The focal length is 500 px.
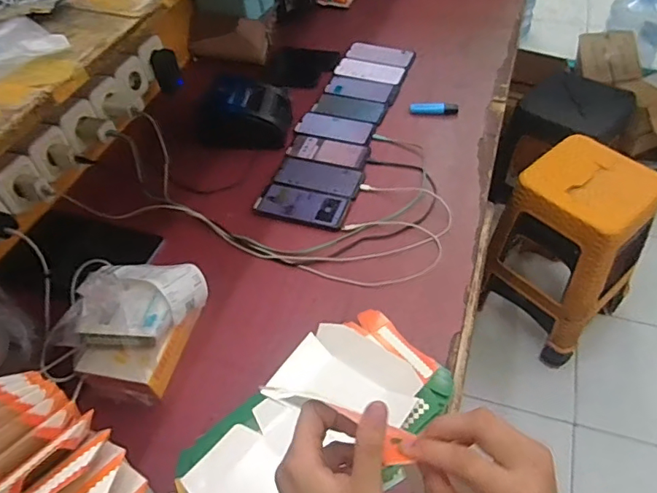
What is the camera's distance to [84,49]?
51.7 centimetres

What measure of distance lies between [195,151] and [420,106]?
1.638 ft

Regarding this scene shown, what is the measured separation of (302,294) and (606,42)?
80.99 inches

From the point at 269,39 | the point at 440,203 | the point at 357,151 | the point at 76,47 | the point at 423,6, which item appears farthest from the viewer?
the point at 423,6

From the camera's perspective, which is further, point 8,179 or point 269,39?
point 269,39

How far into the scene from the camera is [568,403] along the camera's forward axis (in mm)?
1548

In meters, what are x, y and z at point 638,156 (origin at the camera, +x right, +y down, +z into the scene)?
(1.291, -0.375, 2.012)

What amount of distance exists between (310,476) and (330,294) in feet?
1.675

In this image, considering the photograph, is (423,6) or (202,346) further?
(423,6)

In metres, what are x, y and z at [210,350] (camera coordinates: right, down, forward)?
(-0.183, 0.162, 0.788)

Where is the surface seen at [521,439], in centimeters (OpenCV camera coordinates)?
(11.4, 11.4, 29.0)

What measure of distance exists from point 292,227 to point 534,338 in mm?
1055

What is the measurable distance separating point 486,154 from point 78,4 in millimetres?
746

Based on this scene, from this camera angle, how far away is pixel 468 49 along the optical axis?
1.262m

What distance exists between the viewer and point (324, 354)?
27.50 inches

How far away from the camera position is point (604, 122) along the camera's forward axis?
1.486m

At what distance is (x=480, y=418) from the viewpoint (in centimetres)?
29.3

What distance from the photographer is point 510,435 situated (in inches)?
11.39

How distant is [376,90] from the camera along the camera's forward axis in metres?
1.162

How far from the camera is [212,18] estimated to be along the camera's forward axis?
1.252 m

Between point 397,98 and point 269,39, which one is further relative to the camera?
point 269,39

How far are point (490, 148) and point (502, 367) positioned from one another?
3.032 ft

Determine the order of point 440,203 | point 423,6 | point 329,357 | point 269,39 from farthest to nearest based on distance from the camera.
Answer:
point 423,6 → point 269,39 → point 440,203 → point 329,357
